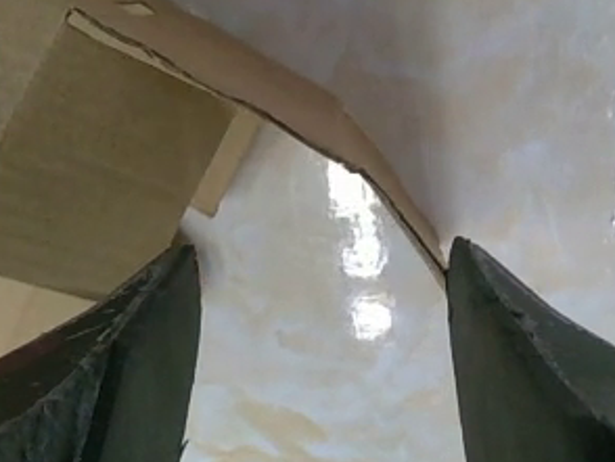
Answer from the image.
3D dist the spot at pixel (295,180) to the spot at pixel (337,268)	1.2 inches
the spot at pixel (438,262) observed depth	9.4 inches
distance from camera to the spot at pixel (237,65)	8.4 inches
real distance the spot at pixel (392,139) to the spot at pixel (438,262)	1.5 inches
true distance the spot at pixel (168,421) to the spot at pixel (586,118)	5.8 inches
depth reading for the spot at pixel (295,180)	9.5 inches
